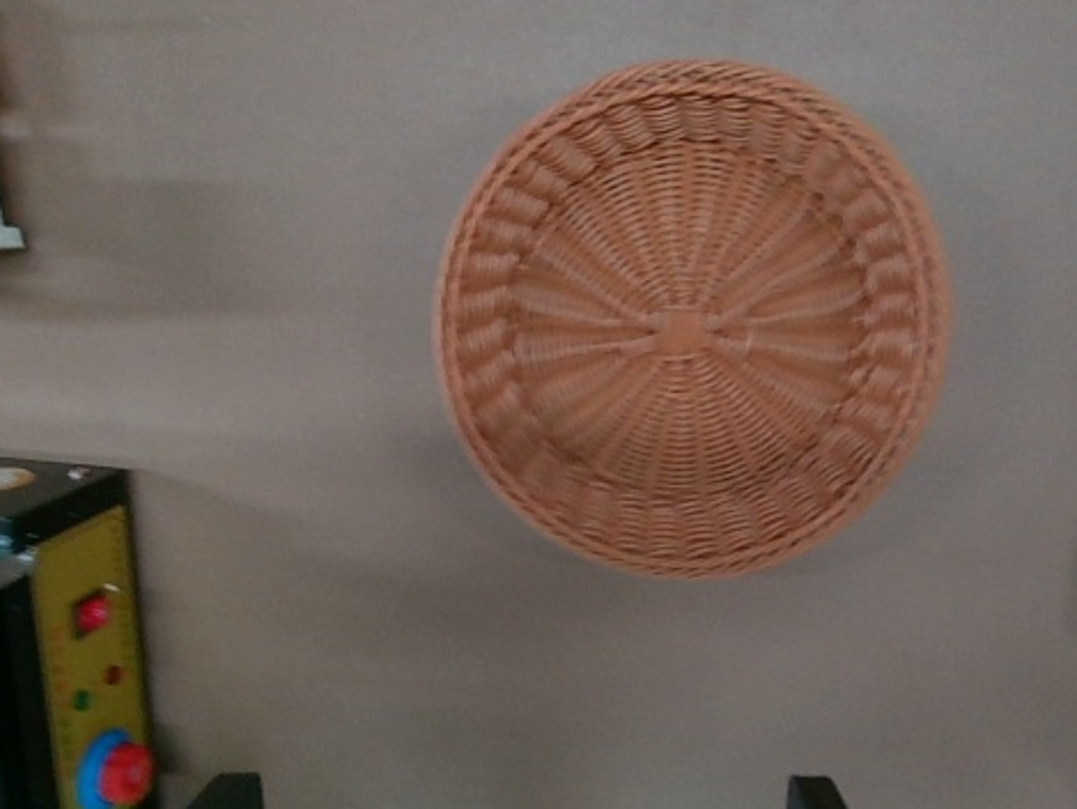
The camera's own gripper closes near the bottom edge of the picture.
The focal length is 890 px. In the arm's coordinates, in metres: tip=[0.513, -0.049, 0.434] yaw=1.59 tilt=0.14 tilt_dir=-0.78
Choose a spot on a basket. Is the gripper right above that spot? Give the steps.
Basket: pixel (692, 329)
Spot straight below the gripper: (642, 412)
Gap right in the picture ≈ 0.031 m
Gap up in the picture ≈ 0.052 m
Picture right, in the arm's axes = (cos(yaw), sin(yaw)) = (cos(1.59), sin(1.59)) = (-0.019, 1.000)
Picture up, in the arm's axes = (-sin(yaw), cos(yaw)) = (-1.000, -0.019)
Move = gap right × picture right + gap up × picture up = 0.031 × (-0.019, 1.000) + 0.052 × (-1.000, -0.019) = (-0.053, 0.030) m
Target = tip + move = (0.513, -0.049) + (-0.053, 0.030) = (0.460, -0.019) m
Length of the move = √((-0.053)² + 0.030²) = 0.061 m
Lined up (within 0.02 m)? 0.061 ≥ 0.02, so no
